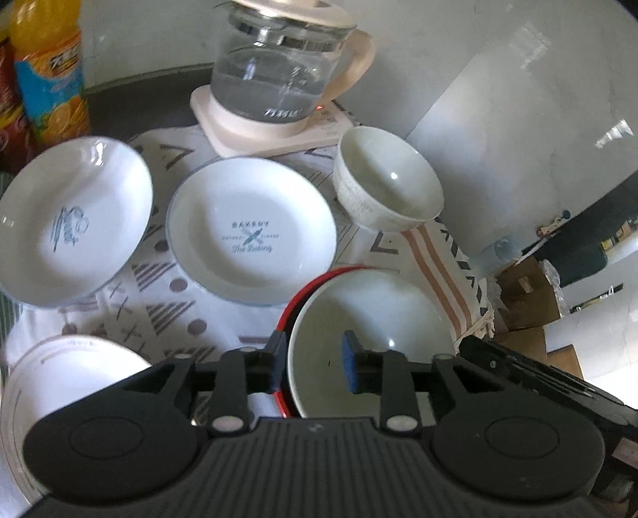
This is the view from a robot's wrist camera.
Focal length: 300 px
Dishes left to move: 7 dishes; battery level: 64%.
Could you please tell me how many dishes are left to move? There are 7 dishes left to move.
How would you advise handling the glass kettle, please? Gently, by its handle, keeping it upright.
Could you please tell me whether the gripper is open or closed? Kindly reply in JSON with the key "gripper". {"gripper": "open"}
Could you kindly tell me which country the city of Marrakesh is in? Marrakesh is in Morocco.
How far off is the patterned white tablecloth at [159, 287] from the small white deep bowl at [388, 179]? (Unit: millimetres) roughly 331 mm
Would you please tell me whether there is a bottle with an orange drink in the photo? Yes, there is a bottle of orange drink in the photo.
